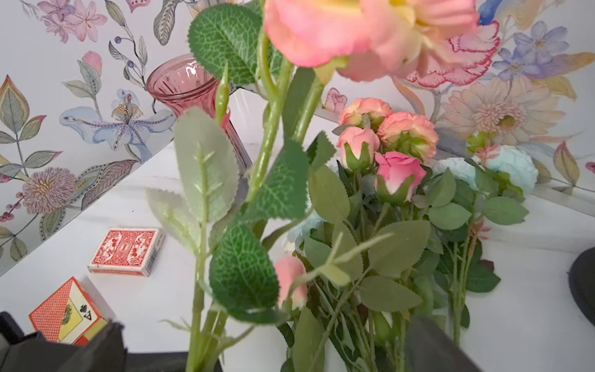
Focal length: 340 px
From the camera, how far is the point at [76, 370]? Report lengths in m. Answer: Roughly 0.075 metres.
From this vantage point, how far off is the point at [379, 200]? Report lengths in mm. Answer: Roughly 398 millimetres.
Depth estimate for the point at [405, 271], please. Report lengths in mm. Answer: Roughly 375 millimetres.
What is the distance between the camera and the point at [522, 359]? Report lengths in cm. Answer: Roughly 37.1 centimetres.
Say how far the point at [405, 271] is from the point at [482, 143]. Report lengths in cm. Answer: Roughly 23.4 centimetres.
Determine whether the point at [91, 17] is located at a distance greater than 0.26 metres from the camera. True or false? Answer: True.
